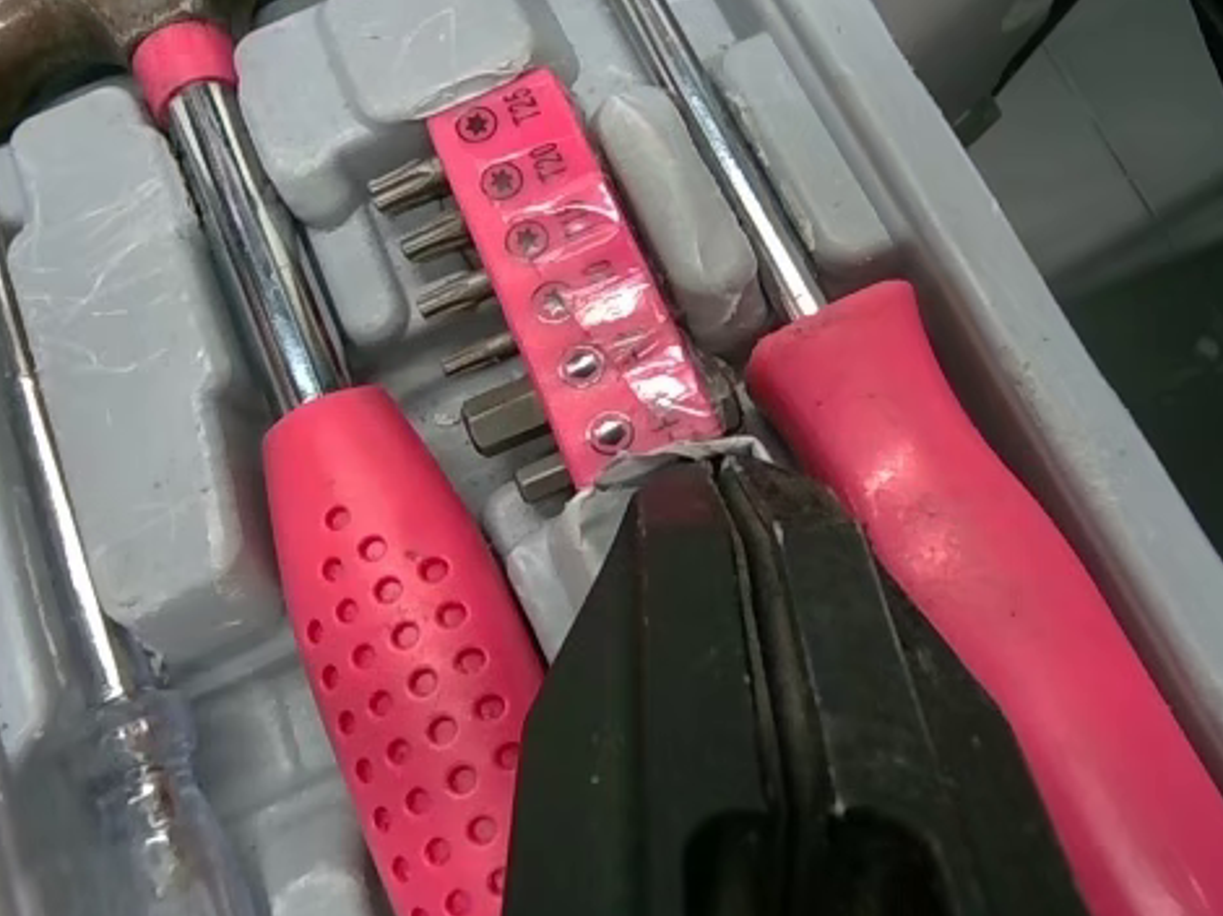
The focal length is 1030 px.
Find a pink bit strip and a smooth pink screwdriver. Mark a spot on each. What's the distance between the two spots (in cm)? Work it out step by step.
Pink bit strip: at (560, 274), depth ≈ 10.7 cm
Smooth pink screwdriver: at (964, 516), depth ≈ 9.4 cm
Offset in the image plane ≈ 4.5 cm
Depth offset = 10.7 - 9.4 = 1.3 cm
Straight-line distance = √(offset in the image plane² + depth offset²) = √(4.5² + 1.3²) = 4.7 cm
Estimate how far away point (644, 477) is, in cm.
10.0
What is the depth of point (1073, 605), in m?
0.090
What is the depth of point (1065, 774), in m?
0.084
